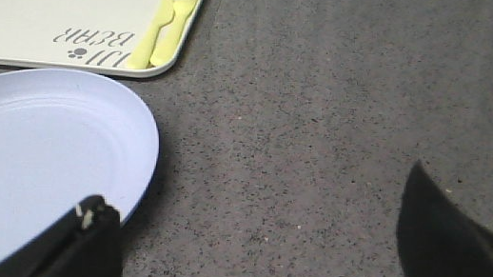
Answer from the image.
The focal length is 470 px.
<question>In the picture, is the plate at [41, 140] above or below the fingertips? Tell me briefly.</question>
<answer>In the picture, the plate at [41, 140] is above the fingertips.</answer>
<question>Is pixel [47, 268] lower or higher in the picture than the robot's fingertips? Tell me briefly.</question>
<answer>Pixel [47, 268] is lower in the picture.</answer>
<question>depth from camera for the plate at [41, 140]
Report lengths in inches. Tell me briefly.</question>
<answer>15.6 in or so.</answer>
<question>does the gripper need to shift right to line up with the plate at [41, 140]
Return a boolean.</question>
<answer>false</answer>
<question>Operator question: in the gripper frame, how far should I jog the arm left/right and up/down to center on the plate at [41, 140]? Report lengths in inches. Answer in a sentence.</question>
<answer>It's 7.0 in left and 4.1 in down in the gripper's frame.</answer>
